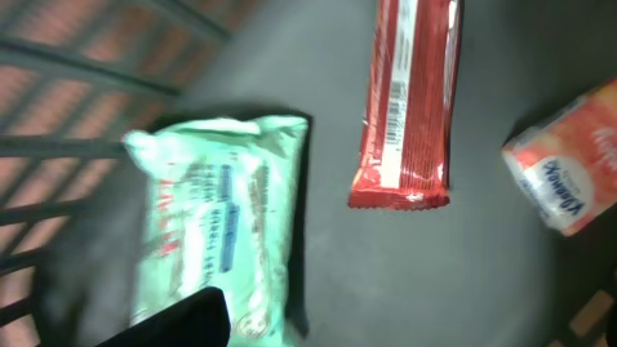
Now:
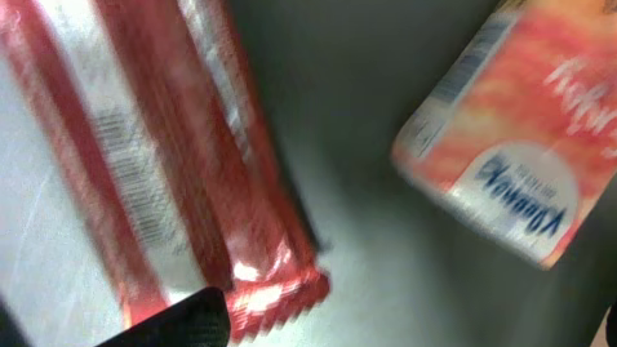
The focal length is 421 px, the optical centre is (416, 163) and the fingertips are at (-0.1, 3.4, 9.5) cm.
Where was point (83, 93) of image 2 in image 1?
[393, 71]
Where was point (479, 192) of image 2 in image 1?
[541, 176]
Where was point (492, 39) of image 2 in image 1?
[571, 106]
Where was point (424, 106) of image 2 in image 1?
[528, 129]
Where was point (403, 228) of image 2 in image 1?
[494, 193]
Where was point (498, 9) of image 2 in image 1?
[580, 97]
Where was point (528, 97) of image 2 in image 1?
[580, 138]
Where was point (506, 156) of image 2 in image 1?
[560, 162]
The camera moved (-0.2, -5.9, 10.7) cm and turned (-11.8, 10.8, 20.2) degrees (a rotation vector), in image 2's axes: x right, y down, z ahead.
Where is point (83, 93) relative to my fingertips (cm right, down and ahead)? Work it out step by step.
In image 1: (393, 71)
Lens distortion: small
Corrected for the turn = (393, 71) rotated by (11.8, -10.8, -20.2) degrees = (258, 1)
Shift in x = 258 − 83 = 175 px
Pixels from centre = 258 − 416 = -158 px
Depth = (focal length × move right − pixels from centre × move ahead) / shift = (421 × (-0.2) − (-158) × 10.7) / 175 = (-84.2 − (-1690.6)) / 175 = 1606.4 / 175 = 9.2 cm
Right of the camera = (x − centre x) × depth / focal length = (83 − 416) × 9.2 / 421 = -7.3 cm
Down from the camera = (y − centre y) × depth / focal length = (93 − 163) × 9.2 / 421 = -1.5 cm
From the fingertips = (right, down, depth) − fingertips = (-7.3, -1.5, 9.2) − (-0.1, 3.4, 9.5) = (-7.2, -4.9, -0.3) cm
Between the fingers? no
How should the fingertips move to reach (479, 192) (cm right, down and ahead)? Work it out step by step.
In image 1: (541, 176)
Lens distortion: small
Corrected for the turn = (541, 176) rotated by (11.8, -10.8, -20.2) degrees = (443, 61)
Shift in y = 61 − 192 = -131 px
Pixels from centre = 61 − 163 = -102 px
Depth = (focal length × move down − pixels from centre × move ahead) / shift = (421 × (-5.9) − (-102) × 10.7) / (-131) = (-2483.9 − (-1091.4)) / (-131) = -1392.5 / (-131) = 10.6 cm
Right of the camera = (x − centre x) × depth / focal length = (479 − 416) × 10.6 / 421 = 1.6 cm
Down from the camera = (y − centre y) × depth / focal length = (192 − 163) × 10.6 / 421 = 0.7 cm
From the fingertips = (right, down, depth) − fingertips = (1.6, 0.7, 10.6) − (-0.1, 3.4, 9.5) = (1.7, -2.7, 1.1) cm
Between the fingers? no
